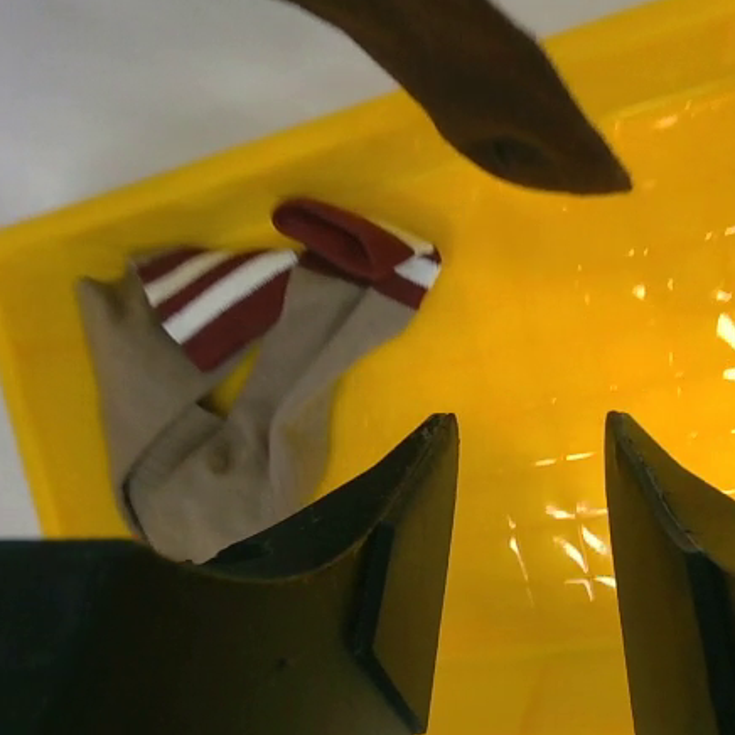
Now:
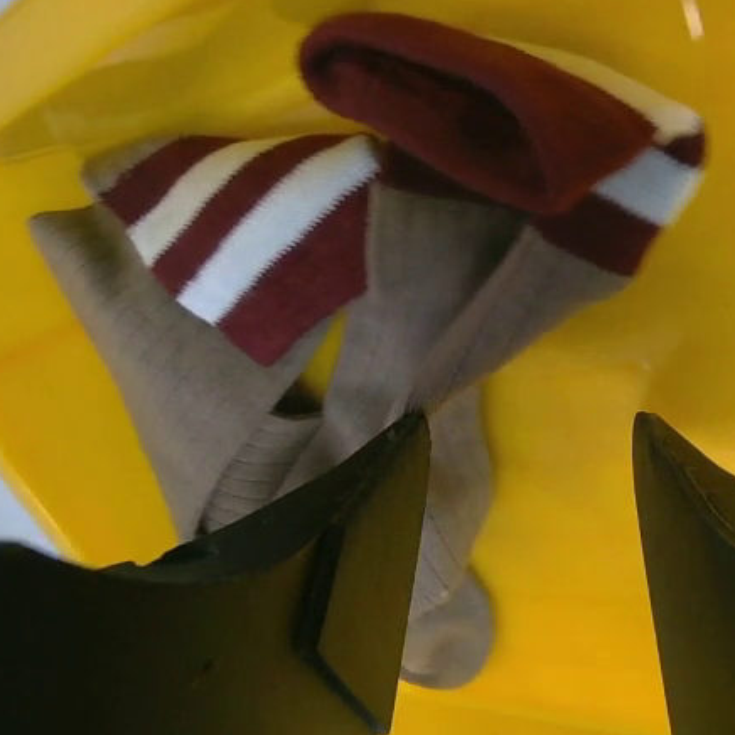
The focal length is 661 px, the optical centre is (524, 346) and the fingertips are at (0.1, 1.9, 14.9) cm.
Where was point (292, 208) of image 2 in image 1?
[248, 277]
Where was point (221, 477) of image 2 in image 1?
[150, 445]
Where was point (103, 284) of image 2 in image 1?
[113, 317]
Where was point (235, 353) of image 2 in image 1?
[184, 363]
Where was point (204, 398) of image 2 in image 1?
[157, 390]
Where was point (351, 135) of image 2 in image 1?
[284, 248]
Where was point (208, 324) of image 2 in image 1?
[175, 343]
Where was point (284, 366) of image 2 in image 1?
[214, 374]
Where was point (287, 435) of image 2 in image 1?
[201, 422]
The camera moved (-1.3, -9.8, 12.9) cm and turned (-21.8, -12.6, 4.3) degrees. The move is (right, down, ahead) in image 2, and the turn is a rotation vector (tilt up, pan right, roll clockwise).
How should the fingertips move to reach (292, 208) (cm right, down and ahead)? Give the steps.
Match in image 1: (248, 277)
Lens distortion: small
Corrected for the turn = (248, 277) rotated by (21.8, 12.6, -4.3) degrees = (373, 30)
Shift in y = 30 − 208 = -178 px
Pixels from centre = 30 − 346 = -316 px
Depth = (focal length × move down − pixels from centre × move ahead) ÷ shift = (661 × (-9.8) − (-316) × 12.9) ÷ (-178) = (-6477.8 − (-4076.4)) ÷ (-178) = -2401.4 ÷ (-178) = 13.5 cm
Right of the camera = (x − centre x) × depth ÷ focal length = (292 − 524) × 13.5 ÷ 661 = -4.7 cm
Down from the camera = (y − centre y) × depth ÷ focal length = (208 − 346) × 13.5 ÷ 661 = -2.8 cm
Offset = (right, down, depth) − fingertips = (-4.7, -2.8, 13.5) − (0.1, 1.9, 14.9) = (-4.8, -4.7, -1.4) cm
Between the fingers? no
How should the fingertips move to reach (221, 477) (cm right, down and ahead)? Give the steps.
Match in image 1: (150, 445)
Lens distortion: small
Corrected for the turn = (150, 445) rotated by (21.8, 12.6, -4.3) degrees = (320, 212)
Shift in y = 212 − 477 = -265 px
Pixels from centre = 212 − 346 = -134 px
Depth = (focal length × move down − pixels from centre × move ahead) ÷ shift = (661 × (-9.8) − (-134) × 12.9) ÷ (-265) = (-6477.8 − (-1728.6)) ÷ (-265) = -4749.2 ÷ (-265) = 17.9 cm
Right of the camera = (x − centre x) × depth ÷ focal length = (221 − 524) × 17.9 ÷ 661 = -8.2 cm
Down from the camera = (y − centre y) × depth ÷ focal length = (477 − 346) × 17.9 ÷ 661 = 3.5 cm
Offset = (right, down, depth) − fingertips = (-8.2, 3.5, 17.9) − (0.1, 1.9, 14.9) = (-8.3, 1.6, 3.0) cm
Between the fingers? no
